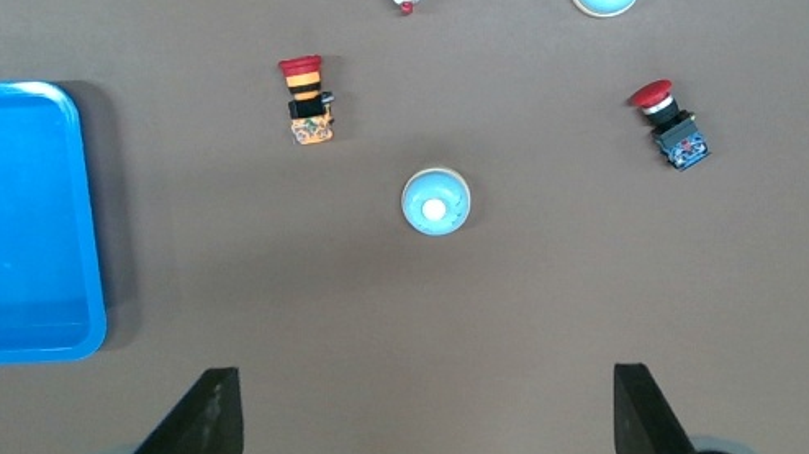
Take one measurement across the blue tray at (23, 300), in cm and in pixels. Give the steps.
Actual span: about 26.3 cm
Opposite edges: (23, 82), (23, 361)
Span in the image = 361 - 82 = 279 px
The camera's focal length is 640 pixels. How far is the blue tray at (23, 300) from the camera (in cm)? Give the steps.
Depth = focal length * actual span / span in the image = 640 * 26.3 / 279 = 60.3 cm
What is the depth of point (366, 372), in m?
0.623
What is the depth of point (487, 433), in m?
0.631
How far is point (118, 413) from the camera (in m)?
0.631
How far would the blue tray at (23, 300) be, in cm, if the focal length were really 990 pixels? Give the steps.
Depth = focal length * actual span / span in the image = 990 * 26.3 / 279 = 93.3 cm
